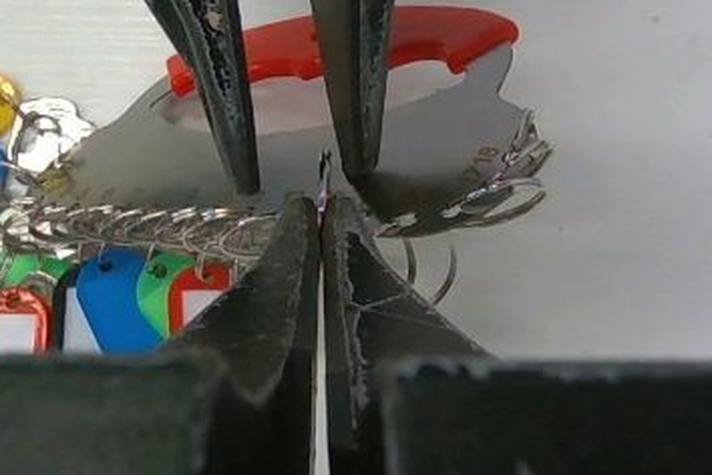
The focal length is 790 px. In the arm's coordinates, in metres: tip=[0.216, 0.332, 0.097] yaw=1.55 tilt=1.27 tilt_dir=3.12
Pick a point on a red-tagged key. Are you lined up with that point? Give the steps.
Red-tagged key: pixel (15, 321)
Where the gripper would land if lowered straight down: (316, 294)
Error right in the picture ≈ -0.087 m
Error up in the picture ≈ -0.009 m
Picture right, in the arm's axes = (cos(yaw), sin(yaw)) = (cos(1.55), sin(1.55)) = (0.021, 1.000)
Picture up, in the arm's axes = (-sin(yaw), cos(yaw)) = (-1.000, 0.021)
Move = error right · picture right + error up · picture up = -0.087 · (0.021, 1.000) + (-0.009) · (-1.000, 0.021) = (0.007, -0.087) m
Goal = tip + move = (0.216, 0.332) + (0.007, -0.087) = (0.223, 0.245) m
Length of the move = √(0.007² + (-0.087)²) = 0.087 m
Lined up (within 0.02 m)? 0.087 ≥ 0.02, so no
